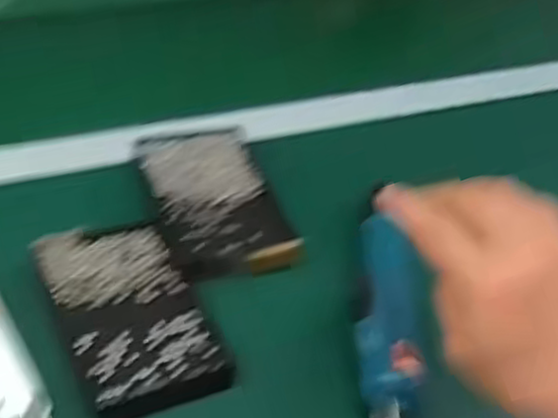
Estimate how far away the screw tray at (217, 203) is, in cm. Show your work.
Edges: (181, 133), (252, 273)
Real span ≈ 11.6 cm
Apparent span = √((252 - 181)² + (273 - 133)²) = 157 px
Focal length ≈ 750 px
Depth = focal length · real span / apparent span = 750 · 11.6 / 157 = 55.4 cm
